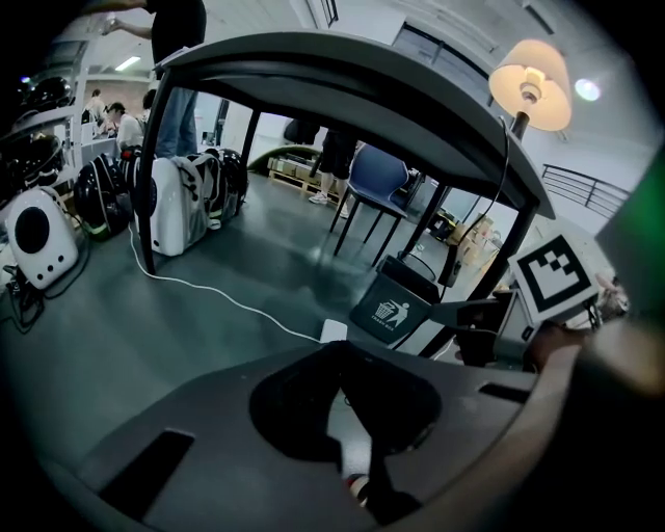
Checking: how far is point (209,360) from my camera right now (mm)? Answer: roughly 345 millimeters
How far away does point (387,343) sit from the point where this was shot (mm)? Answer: roughly 627 millimeters
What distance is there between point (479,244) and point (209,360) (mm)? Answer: roughly 4453 millimeters
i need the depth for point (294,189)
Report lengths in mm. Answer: roughly 1948 millimeters
